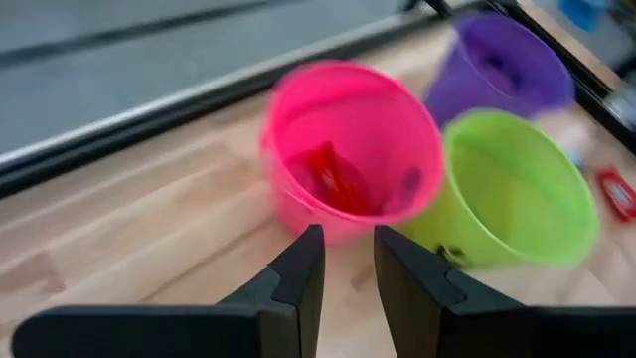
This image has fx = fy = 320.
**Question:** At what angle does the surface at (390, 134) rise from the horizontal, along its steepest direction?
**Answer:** 80 degrees

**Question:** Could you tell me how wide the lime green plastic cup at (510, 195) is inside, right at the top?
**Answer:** 13.9 cm

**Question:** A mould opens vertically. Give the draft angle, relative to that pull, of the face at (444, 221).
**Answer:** 9 degrees

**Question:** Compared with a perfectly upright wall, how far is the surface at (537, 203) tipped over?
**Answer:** 8 degrees

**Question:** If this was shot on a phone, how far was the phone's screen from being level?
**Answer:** 30 degrees

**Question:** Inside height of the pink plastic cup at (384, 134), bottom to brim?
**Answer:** 10.9 cm

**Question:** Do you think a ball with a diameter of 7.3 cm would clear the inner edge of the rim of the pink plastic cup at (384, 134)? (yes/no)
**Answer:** yes

